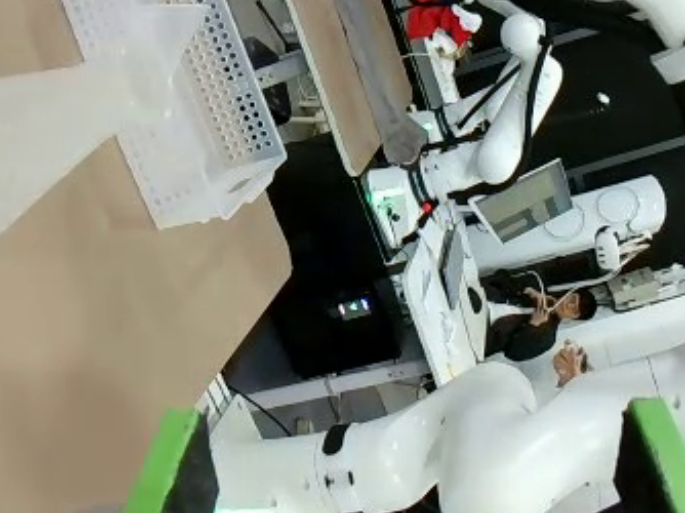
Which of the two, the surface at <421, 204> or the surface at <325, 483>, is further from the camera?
The surface at <421, 204>.
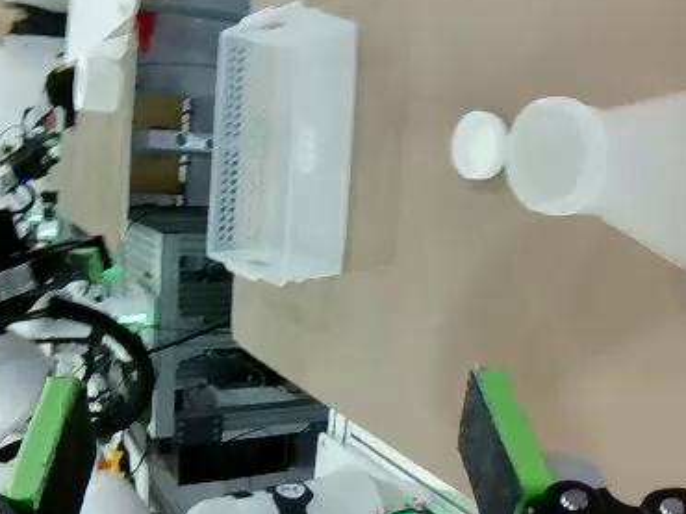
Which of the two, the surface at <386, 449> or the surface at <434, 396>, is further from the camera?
The surface at <386, 449>.
